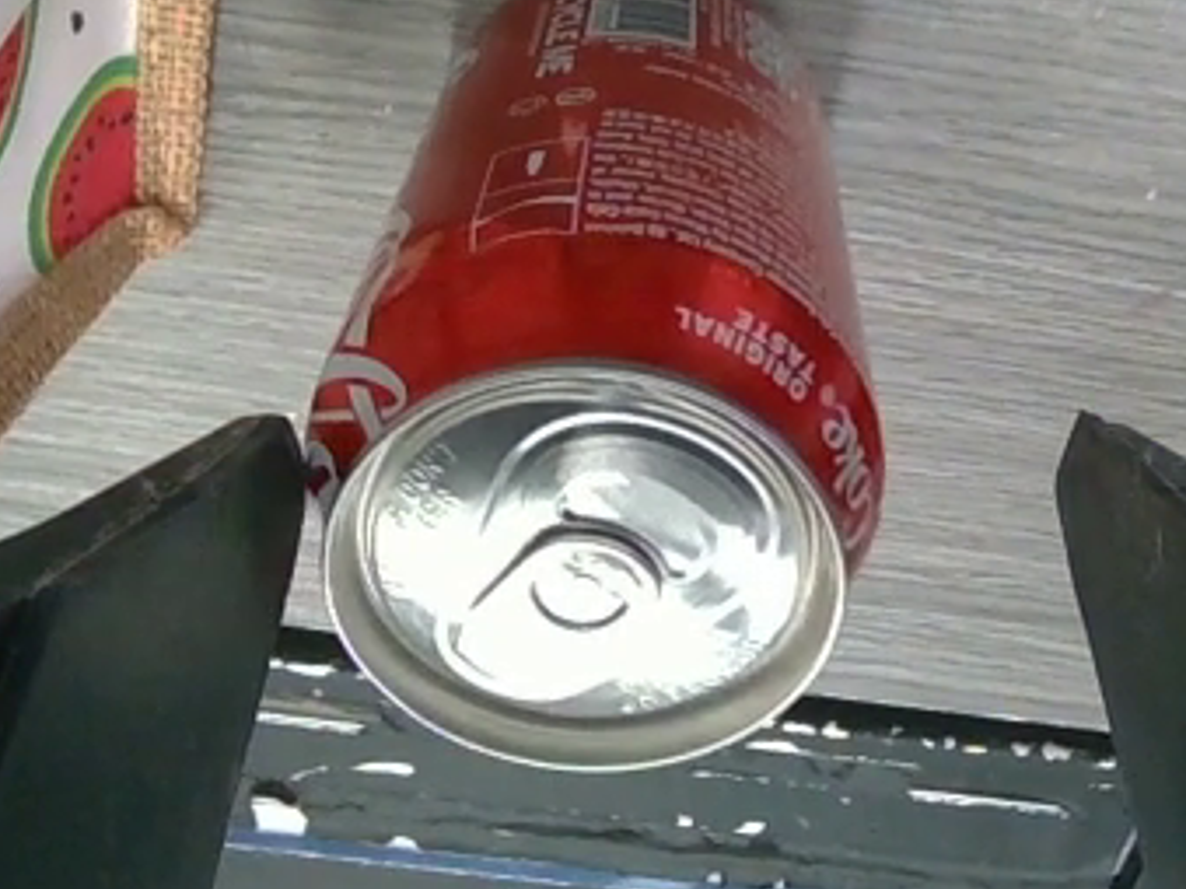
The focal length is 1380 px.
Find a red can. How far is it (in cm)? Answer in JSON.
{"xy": [603, 288], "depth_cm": 13.3}
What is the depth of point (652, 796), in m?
0.328
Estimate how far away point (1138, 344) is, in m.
0.262
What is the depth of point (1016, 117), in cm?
23.9
